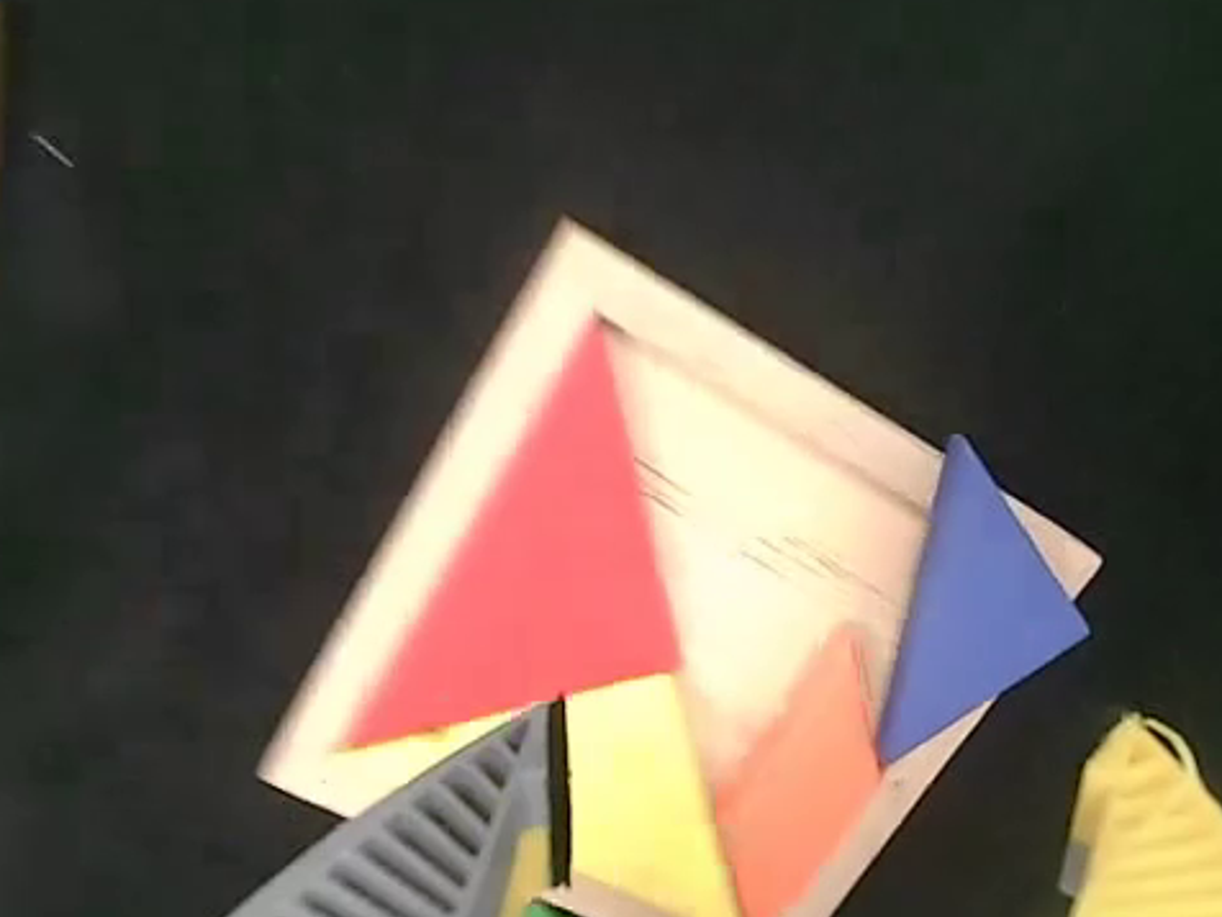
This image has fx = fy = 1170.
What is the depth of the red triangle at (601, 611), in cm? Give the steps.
True size ≈ 4.9 cm
Edges: (468, 532), (677, 657)
Apparent size = sqrt((677 - 468)^2 + (657 - 532)^2) = 244 px
Depth = focal length * true size / apparent size = 1170 * 4.9 / 244 = 23.5 cm
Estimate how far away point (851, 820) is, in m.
0.257
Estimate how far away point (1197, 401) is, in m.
0.231
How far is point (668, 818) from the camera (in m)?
0.249
